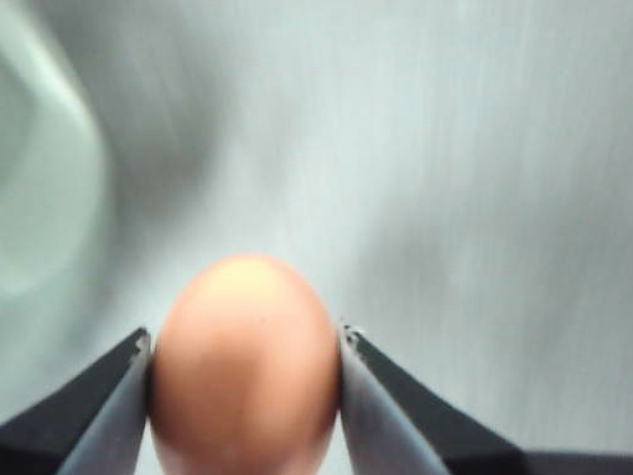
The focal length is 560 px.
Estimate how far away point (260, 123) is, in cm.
28.0
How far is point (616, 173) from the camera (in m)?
0.26
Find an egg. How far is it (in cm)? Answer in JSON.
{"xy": [245, 365], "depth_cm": 10.6}
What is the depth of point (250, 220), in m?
0.27
